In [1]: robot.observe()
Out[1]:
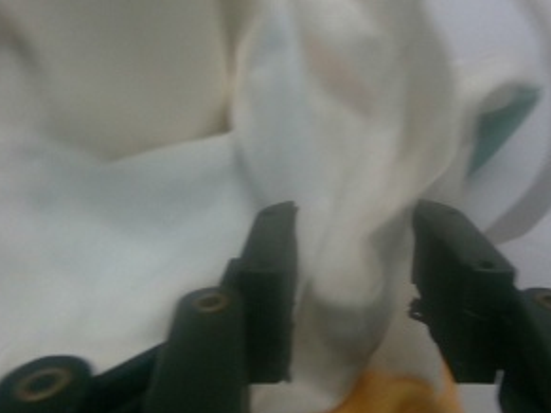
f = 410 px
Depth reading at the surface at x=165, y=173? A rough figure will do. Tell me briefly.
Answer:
It's 7 inches away.
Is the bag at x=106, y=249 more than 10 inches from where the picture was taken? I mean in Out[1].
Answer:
No.
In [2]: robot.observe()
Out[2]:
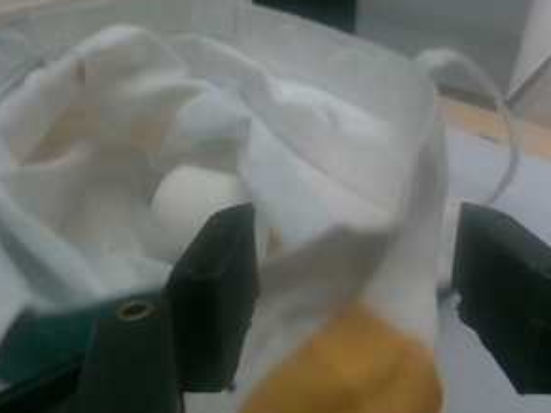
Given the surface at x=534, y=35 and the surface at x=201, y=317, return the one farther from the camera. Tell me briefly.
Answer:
It would be the surface at x=534, y=35.
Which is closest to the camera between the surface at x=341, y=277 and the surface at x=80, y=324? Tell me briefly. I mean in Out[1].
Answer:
The surface at x=341, y=277.
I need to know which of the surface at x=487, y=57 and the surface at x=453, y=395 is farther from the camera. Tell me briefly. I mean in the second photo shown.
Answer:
I think the surface at x=487, y=57.
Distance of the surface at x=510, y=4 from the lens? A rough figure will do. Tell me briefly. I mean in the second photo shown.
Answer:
Its depth is about 57 inches.
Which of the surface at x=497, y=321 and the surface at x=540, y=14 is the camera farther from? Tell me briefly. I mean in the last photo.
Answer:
It's the surface at x=540, y=14.
